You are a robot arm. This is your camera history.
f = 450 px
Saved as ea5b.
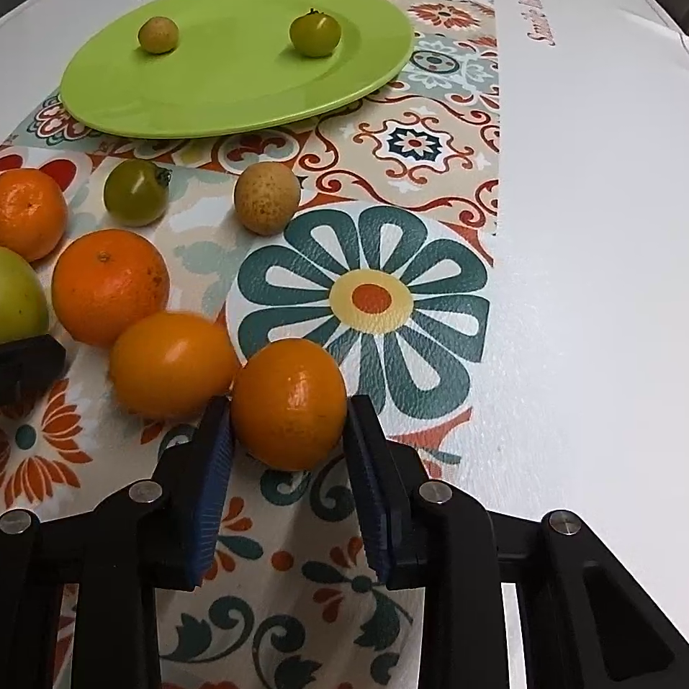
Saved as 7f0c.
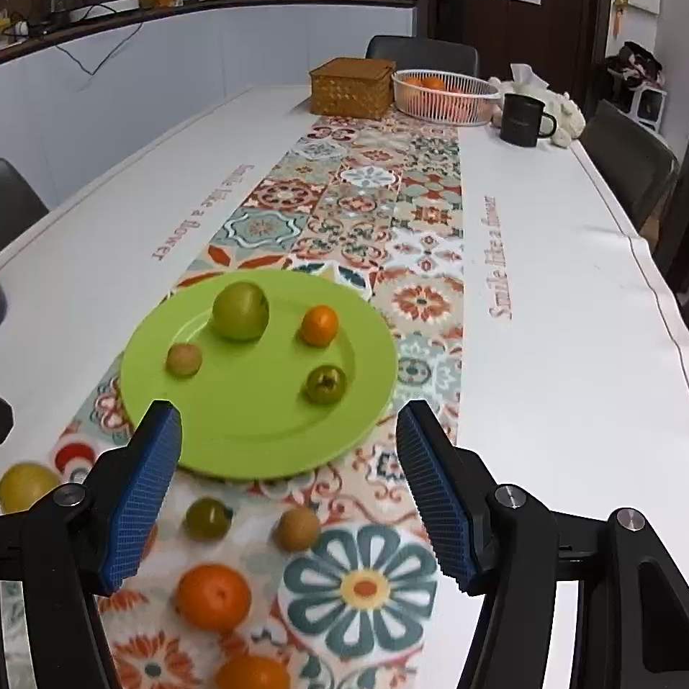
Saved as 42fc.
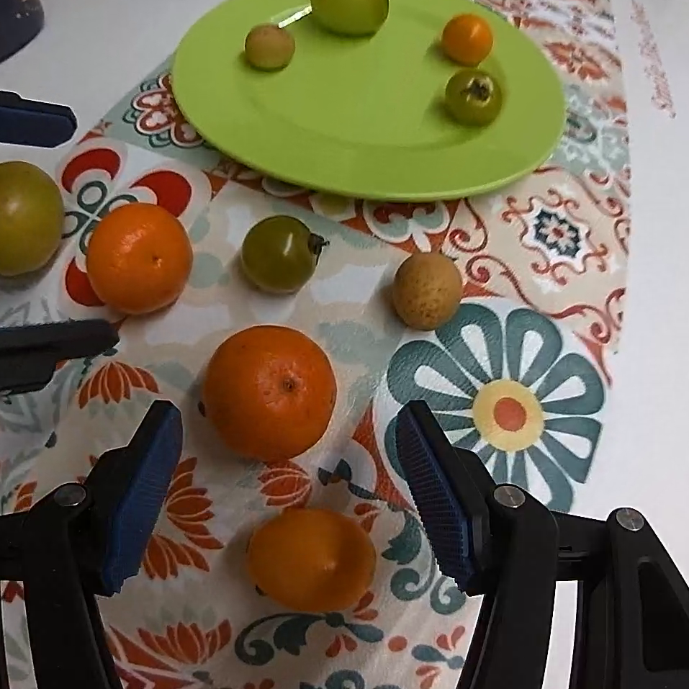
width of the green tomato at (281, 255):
1.1 in
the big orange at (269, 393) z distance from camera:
4.8 in
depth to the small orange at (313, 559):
4.2 in
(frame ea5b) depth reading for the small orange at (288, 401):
4.1 in
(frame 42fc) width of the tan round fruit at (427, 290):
1.0 in
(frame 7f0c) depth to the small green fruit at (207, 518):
9.3 in
